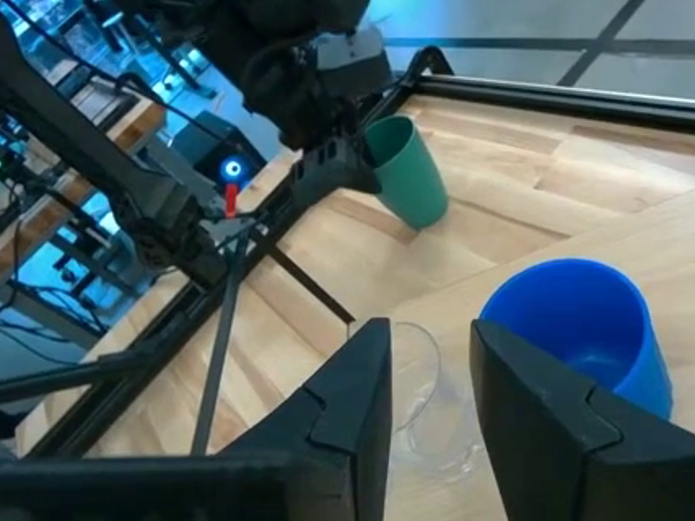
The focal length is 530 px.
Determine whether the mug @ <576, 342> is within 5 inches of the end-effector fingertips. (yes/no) no
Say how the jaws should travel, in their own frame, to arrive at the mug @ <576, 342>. right by 3.8 inches, down by 4.2 inches, forward by 7.0 inches
